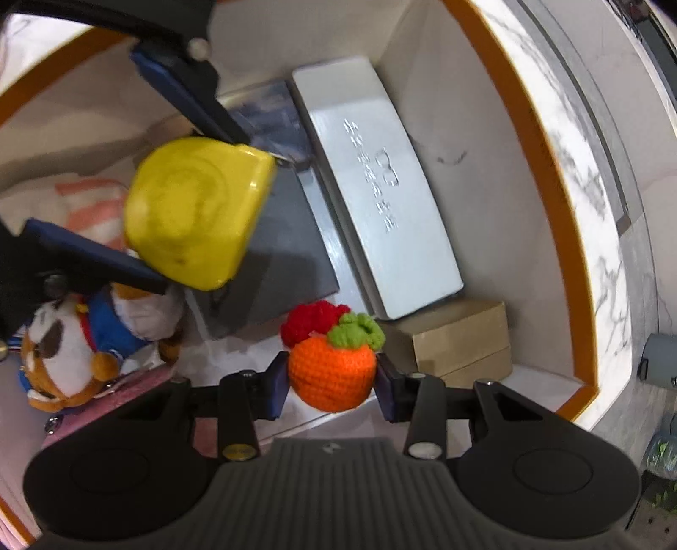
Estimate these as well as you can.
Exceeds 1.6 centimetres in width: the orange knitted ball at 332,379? Yes.
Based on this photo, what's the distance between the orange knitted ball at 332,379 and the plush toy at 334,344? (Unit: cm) As the crow flies, the orange knitted ball at 332,379 to the plush toy at 334,344 is 1.3 centimetres.
